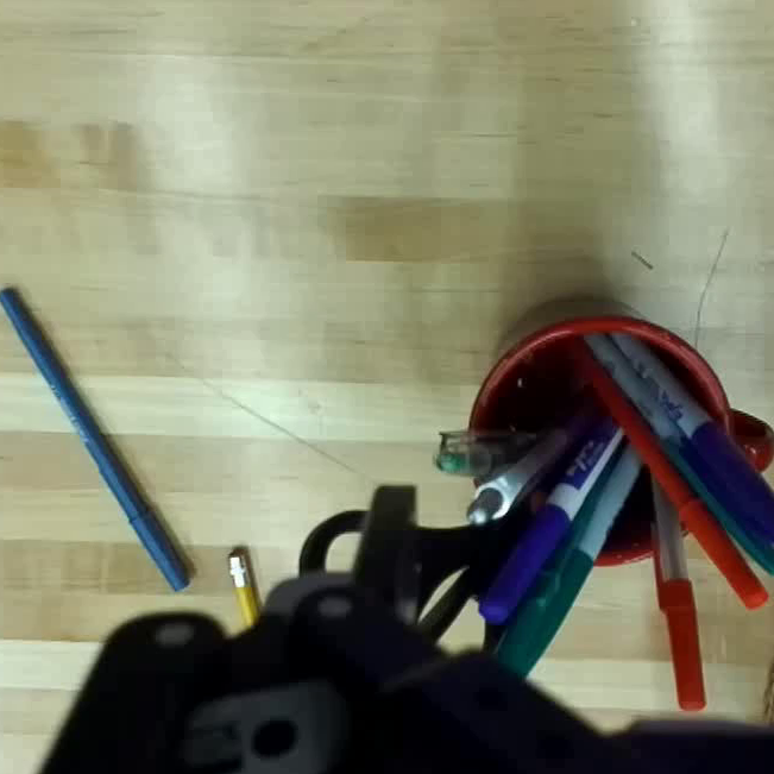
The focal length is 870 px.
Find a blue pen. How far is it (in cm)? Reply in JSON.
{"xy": [93, 441], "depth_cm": 38.2}
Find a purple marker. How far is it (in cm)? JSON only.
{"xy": [535, 554], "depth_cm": 28.0}
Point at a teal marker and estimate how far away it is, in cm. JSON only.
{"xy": [557, 608], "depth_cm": 29.0}
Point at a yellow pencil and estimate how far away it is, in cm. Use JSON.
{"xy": [245, 590], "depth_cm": 40.0}
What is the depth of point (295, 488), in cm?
39.3
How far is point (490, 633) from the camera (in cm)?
27.6
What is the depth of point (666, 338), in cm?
29.0
